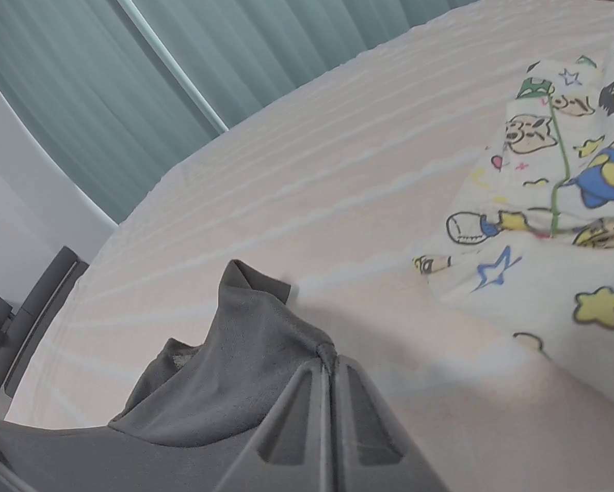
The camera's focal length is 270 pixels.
Q1. Can you tell how far the surface at column 269, row 301 is from the camera?
(a) 15.6 cm (b) 7.5 cm
A1. (a) 15.6 cm

Q2. Would the surface at column 105, row 208 be more than 440 cm from the camera in this shot?
(a) No (b) Yes
A2. (a) No

Q3. Compare the depth of the surface at column 318, row 136 and the surface at column 495, row 399; which is closer to the camera?
(a) the surface at column 318, row 136 (b) the surface at column 495, row 399
A3. (b) the surface at column 495, row 399

Q4. The surface at column 183, row 139 closer than the surface at column 457, row 123?
(a) Yes (b) No
A4. (b) No

